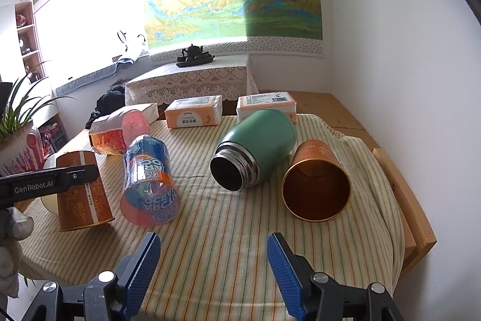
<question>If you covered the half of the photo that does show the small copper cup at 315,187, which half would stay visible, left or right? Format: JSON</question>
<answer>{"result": "left"}</answer>
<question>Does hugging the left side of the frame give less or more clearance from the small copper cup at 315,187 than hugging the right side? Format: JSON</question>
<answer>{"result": "more"}</answer>
